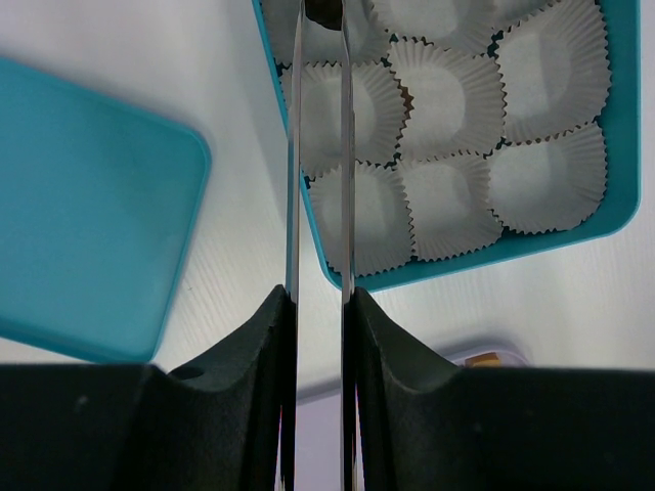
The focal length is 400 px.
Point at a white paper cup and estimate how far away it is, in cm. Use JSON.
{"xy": [547, 188], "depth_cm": 27.0}
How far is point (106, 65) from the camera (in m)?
0.24
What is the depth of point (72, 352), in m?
0.30
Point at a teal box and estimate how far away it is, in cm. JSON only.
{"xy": [619, 122], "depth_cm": 22.2}
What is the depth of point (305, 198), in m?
0.23
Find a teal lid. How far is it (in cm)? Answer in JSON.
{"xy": [103, 178], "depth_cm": 26.3}
